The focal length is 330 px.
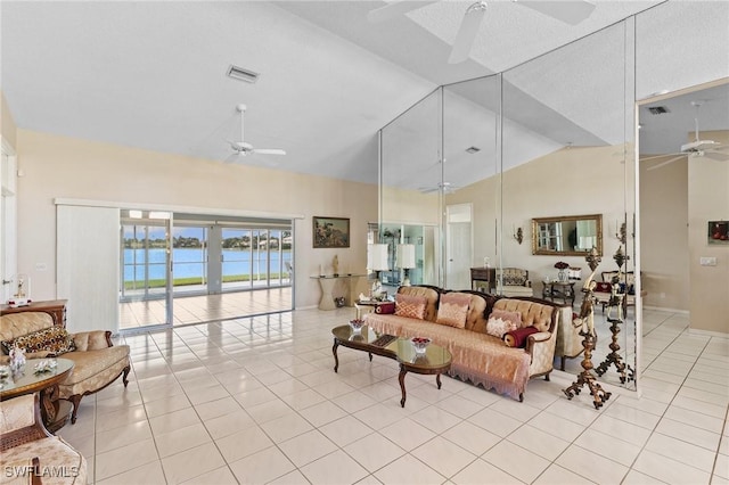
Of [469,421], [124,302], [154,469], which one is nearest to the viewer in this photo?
[154,469]

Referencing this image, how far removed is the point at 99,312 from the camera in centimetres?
553

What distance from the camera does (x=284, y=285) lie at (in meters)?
11.9

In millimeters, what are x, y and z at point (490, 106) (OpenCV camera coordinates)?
(1872, -2024, 4918)

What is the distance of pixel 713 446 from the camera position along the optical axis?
2.54 meters

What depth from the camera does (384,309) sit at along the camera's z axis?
17.0 feet

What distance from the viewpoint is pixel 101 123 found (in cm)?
502

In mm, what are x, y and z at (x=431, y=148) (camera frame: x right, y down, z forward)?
(1182, -1666, 5863)

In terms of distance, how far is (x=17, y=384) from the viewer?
233 cm

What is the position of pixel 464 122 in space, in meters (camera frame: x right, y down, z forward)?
(1.65, -1.99, 5.49)

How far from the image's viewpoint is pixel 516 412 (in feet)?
10.1

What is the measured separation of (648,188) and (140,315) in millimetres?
8936

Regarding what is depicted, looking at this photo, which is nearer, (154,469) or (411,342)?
(154,469)

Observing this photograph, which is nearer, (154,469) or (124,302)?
(154,469)

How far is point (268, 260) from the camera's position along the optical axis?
11.6 meters

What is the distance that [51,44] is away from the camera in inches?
141

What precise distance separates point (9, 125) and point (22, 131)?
601mm

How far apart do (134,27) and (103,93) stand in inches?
55.0

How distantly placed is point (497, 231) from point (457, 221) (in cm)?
74

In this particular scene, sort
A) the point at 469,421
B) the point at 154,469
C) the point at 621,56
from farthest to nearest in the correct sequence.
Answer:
the point at 621,56 → the point at 469,421 → the point at 154,469

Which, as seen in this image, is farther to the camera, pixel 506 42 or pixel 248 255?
pixel 248 255

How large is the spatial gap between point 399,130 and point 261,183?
3.14m

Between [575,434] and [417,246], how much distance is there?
142 inches
